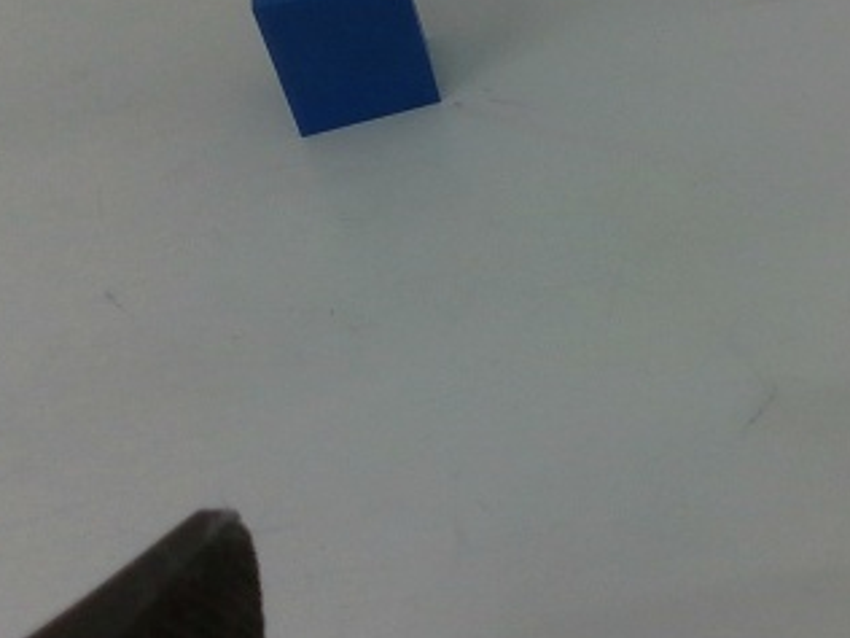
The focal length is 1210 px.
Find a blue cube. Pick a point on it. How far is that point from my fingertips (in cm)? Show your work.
Where the fingertips would meet: pixel (622, 603), depth ≈ 11.9 cm
Blue cube: pixel (342, 25), depth ≈ 41.0 cm
Ahead = object depth − fingertip depth = 41.0 − 11.9 = 29.1 cm
Right of the fingertips ≈ -7.6 cm
Down from the fingertips ≈ -11.6 cm
Total distance = √(ahead² + right² + down²) = √(29.1² + (-7.6)² + (-11.6)²) = 32.2 cm
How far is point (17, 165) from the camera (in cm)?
45.2
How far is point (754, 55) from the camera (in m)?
0.423
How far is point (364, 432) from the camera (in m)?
0.313
